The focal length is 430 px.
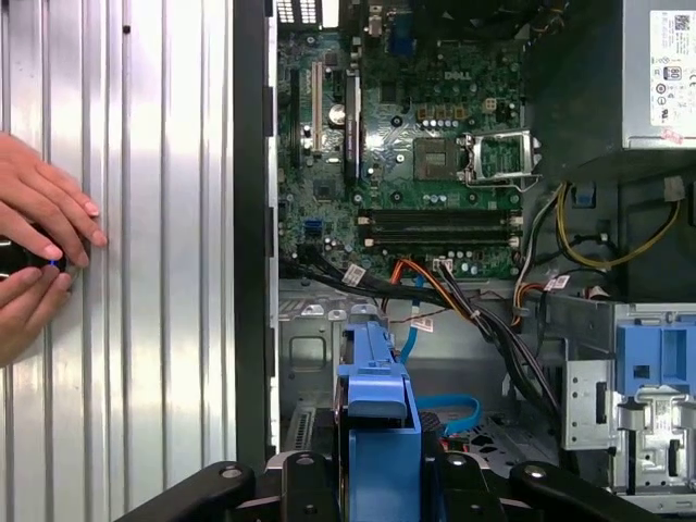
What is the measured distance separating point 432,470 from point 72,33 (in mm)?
537

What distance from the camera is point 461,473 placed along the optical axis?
0.11 m

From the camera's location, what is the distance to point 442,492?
0.10 meters

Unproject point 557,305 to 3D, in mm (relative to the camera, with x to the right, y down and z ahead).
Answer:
(180, 32, 364)

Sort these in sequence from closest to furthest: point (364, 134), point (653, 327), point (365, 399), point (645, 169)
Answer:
point (365, 399) → point (653, 327) → point (645, 169) → point (364, 134)

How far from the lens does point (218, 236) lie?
445 mm

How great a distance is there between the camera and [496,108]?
43.1 cm

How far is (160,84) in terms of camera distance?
44.2 cm

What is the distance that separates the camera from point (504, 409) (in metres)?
0.46

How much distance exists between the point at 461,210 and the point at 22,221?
411 mm

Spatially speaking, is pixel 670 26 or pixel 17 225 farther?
pixel 17 225

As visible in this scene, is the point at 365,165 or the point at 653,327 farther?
the point at 365,165

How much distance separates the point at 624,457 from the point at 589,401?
49 millimetres

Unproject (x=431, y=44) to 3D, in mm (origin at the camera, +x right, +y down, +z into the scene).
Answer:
(86, -224, 430)

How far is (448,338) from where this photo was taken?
0.46 m

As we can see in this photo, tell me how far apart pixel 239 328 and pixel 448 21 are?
308mm

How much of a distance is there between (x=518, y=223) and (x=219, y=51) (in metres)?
0.35

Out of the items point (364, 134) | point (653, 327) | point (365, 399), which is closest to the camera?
point (365, 399)

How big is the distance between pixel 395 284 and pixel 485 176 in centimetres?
15.5

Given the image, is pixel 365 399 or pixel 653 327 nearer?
pixel 365 399

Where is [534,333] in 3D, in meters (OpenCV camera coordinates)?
(0.175, 0.061, 0.397)

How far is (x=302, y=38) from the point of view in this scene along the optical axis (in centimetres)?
42.9

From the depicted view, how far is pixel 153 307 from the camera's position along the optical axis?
446 millimetres
